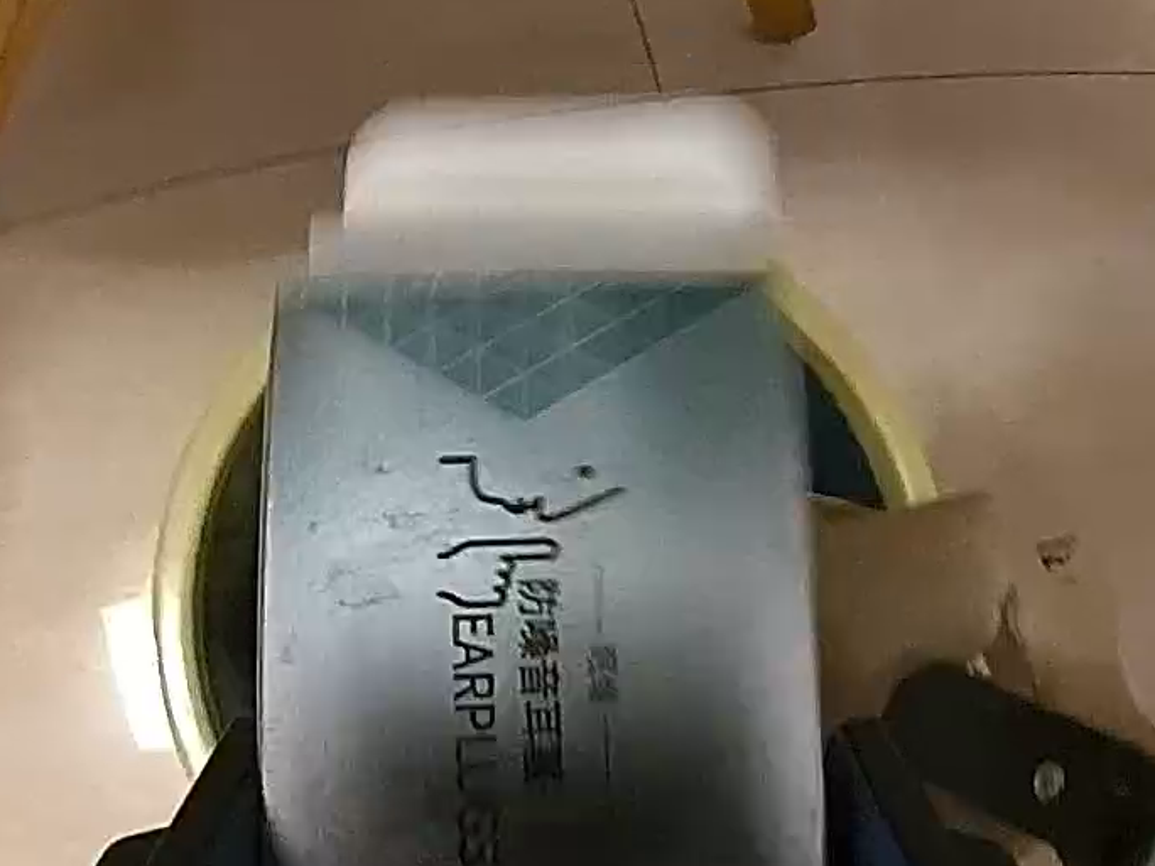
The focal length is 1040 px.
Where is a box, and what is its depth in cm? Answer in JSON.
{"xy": [536, 535], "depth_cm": 9.8}
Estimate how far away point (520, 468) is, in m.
0.098
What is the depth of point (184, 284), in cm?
50.7
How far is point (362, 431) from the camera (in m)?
0.099
